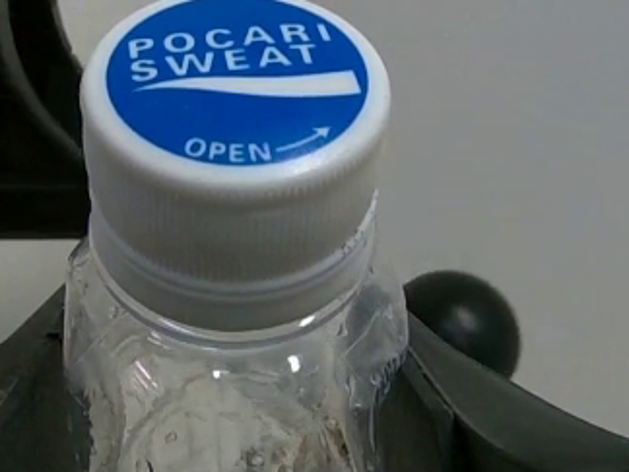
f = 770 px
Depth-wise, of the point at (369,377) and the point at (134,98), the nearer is the point at (134,98).
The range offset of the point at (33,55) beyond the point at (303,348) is 11.5 inches.
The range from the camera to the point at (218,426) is 3.6 inches.
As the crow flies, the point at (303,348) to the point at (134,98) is 1.4 inches.
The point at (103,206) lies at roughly 3.2 inches from the camera.
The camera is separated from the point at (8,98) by 11.7 inches.
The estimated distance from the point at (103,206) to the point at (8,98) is 9.6 inches.
